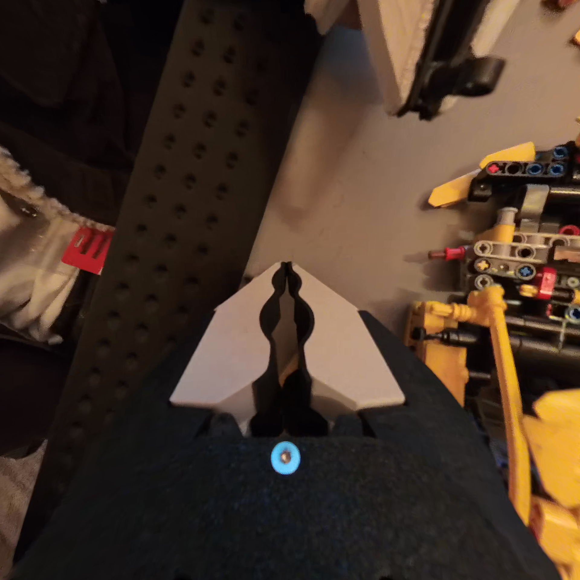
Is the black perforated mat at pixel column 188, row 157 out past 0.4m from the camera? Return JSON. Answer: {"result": false}
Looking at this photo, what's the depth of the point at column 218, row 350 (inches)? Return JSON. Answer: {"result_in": 3.1}
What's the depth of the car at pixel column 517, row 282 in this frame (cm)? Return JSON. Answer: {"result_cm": 11.4}
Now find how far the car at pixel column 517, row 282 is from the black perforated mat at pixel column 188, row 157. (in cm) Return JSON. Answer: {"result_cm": 20.2}
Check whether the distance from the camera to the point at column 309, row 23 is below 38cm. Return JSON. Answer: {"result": true}
